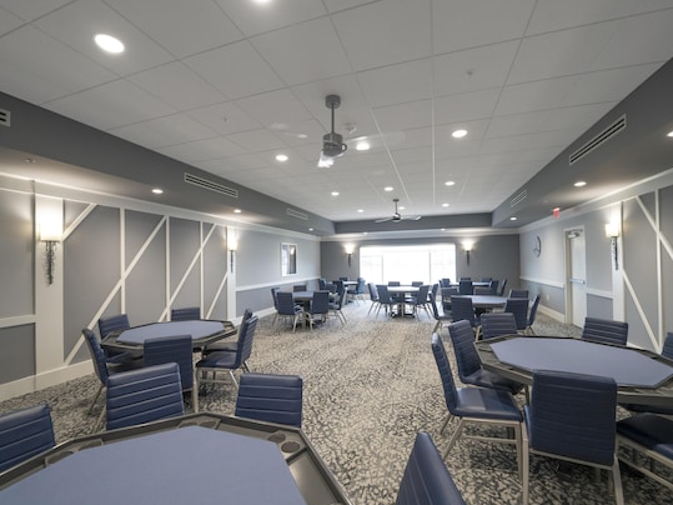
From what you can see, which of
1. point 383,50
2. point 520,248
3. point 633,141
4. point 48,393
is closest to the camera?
point 383,50

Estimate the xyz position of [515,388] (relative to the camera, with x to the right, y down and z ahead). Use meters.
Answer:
(1.53, 1.16, 2.61)

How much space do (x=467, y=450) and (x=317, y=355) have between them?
295cm

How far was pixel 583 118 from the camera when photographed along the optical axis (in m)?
3.25

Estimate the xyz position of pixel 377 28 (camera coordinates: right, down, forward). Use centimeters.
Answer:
(27, -147, 199)

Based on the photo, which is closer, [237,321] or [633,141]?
[633,141]

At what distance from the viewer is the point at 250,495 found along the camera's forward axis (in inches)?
41.4

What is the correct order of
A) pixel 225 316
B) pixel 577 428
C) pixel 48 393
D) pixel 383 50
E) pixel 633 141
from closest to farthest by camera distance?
pixel 577 428 → pixel 383 50 → pixel 633 141 → pixel 48 393 → pixel 225 316

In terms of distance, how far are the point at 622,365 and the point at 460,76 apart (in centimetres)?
255

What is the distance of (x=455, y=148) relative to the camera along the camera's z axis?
4120 millimetres

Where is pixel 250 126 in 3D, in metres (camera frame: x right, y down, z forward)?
(-0.96, -1.40, 3.40)

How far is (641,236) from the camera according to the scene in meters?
4.52

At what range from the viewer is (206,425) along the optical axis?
155cm

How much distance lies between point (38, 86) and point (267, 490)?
352cm

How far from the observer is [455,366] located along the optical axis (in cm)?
448

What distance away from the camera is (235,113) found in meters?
3.09

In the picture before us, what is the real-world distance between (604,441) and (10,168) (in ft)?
18.5

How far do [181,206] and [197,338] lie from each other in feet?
11.2

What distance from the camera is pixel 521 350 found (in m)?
2.62

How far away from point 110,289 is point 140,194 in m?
1.56

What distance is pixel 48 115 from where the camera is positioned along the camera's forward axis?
9.78 ft

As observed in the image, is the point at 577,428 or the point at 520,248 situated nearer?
the point at 577,428
